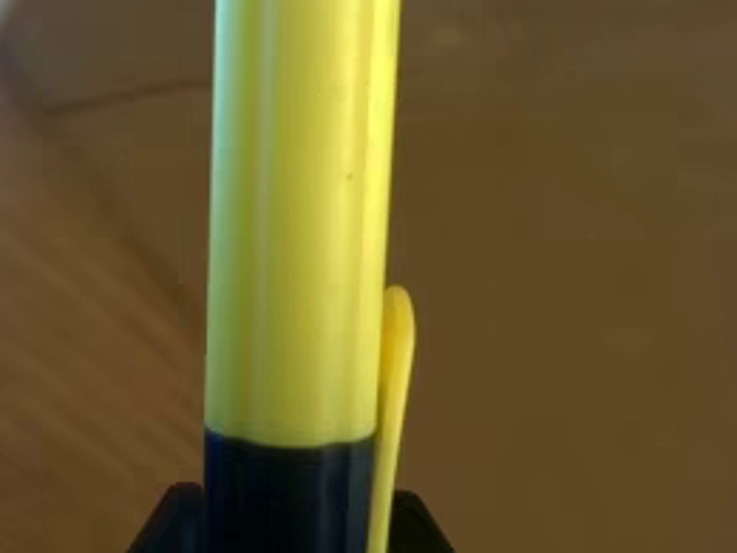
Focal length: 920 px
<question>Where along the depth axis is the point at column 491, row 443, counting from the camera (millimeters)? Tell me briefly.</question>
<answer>The camera is 340 mm from the point at column 491, row 443.</answer>
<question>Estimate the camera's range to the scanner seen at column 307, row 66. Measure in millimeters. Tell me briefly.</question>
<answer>Estimated at 67 mm.</answer>
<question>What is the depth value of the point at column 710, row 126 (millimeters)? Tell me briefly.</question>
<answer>208 mm.</answer>
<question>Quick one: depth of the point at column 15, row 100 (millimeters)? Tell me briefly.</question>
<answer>219 mm.</answer>
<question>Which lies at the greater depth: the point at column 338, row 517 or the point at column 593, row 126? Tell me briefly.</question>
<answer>Looks like the point at column 593, row 126.</answer>
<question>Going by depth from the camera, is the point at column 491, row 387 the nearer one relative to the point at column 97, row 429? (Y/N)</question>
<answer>N</answer>
